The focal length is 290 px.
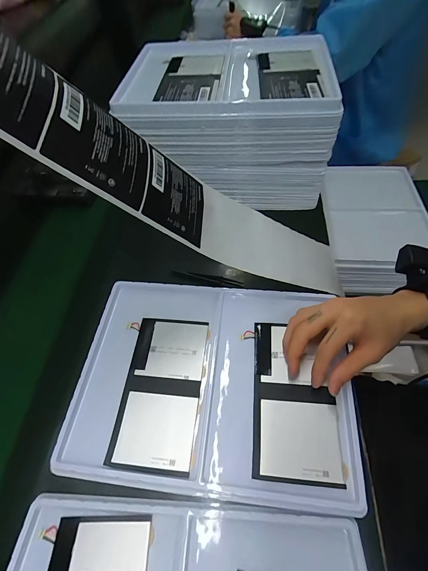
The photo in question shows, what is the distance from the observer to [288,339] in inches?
13.81

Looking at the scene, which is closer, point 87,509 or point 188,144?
point 87,509

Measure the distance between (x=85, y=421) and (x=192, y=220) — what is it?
0.255 meters

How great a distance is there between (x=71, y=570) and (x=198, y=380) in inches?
8.02

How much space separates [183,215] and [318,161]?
27.4cm

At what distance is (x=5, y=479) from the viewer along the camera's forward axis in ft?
1.399

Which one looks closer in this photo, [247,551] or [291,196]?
[247,551]

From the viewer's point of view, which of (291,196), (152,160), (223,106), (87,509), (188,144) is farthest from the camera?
(291,196)

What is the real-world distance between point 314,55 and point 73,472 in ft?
2.248

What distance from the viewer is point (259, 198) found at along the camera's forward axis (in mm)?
513

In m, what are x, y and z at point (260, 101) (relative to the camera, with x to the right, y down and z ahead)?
(0.061, -0.244, 0.391)

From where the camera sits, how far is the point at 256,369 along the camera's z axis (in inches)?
14.19

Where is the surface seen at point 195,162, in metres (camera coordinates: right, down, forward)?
(-0.030, -0.195, 0.471)

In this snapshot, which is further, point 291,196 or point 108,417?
point 291,196

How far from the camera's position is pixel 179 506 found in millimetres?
293

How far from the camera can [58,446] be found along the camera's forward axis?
12.55 inches

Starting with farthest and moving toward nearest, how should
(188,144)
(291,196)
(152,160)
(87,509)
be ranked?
(291,196), (188,144), (87,509), (152,160)

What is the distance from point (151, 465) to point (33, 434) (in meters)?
0.272

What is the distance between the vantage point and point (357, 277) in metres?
0.640

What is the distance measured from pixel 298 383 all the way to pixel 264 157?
327 millimetres

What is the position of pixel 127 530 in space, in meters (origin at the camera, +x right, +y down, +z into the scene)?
(-0.083, 0.237, 0.286)

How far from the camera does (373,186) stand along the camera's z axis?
28.59 inches

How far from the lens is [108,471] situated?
30.7cm
